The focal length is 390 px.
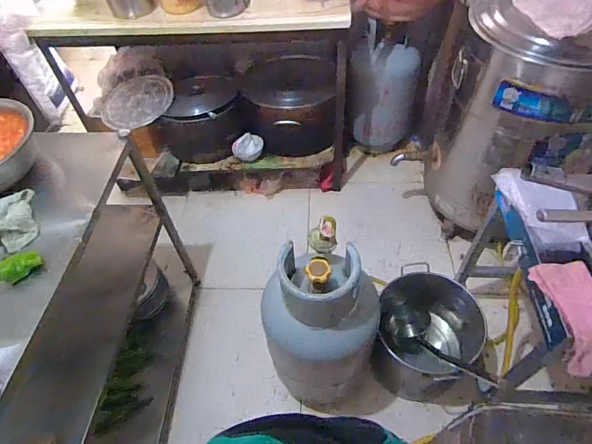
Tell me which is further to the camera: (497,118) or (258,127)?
(258,127)

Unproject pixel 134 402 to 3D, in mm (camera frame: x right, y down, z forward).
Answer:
(-515, 576, 1255)

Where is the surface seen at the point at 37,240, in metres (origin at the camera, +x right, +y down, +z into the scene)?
(-0.536, 0.038, 0.818)

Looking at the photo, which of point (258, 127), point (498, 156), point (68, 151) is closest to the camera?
point (68, 151)

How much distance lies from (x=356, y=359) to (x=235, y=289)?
0.60 m

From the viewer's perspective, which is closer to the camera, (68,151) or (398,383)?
(68,151)

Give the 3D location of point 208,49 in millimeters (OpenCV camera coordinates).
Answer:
(-344, -679, 1552)

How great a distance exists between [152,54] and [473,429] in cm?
182.2

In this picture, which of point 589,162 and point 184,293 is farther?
point 184,293

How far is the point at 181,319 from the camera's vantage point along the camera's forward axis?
142.6 cm

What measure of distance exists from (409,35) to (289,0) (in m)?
0.52

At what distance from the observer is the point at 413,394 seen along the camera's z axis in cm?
120.7

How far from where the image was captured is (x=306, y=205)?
1747mm

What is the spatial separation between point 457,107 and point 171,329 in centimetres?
124.2

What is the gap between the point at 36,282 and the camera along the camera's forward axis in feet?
2.54

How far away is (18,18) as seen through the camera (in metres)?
1.70

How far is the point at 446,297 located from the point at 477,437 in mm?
772

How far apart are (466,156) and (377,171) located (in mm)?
535

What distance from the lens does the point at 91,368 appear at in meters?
0.90

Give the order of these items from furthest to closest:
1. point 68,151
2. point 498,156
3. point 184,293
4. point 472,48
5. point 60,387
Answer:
point 184,293
point 498,156
point 472,48
point 68,151
point 60,387

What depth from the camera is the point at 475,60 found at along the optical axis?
3.846 ft

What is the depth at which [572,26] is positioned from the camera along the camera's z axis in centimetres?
100.7

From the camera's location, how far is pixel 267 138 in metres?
1.61
